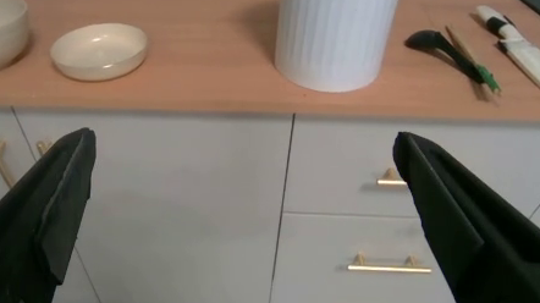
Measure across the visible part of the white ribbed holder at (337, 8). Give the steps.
True size ~ 12.6 cm
Endpoints: (282, 3), (392, 14)
Apparent size = sqrt((392 - 282)**2 + (14 - 3)**2) = 111 px
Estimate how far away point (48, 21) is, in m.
0.675
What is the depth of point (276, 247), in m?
0.729
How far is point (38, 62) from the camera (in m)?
0.565
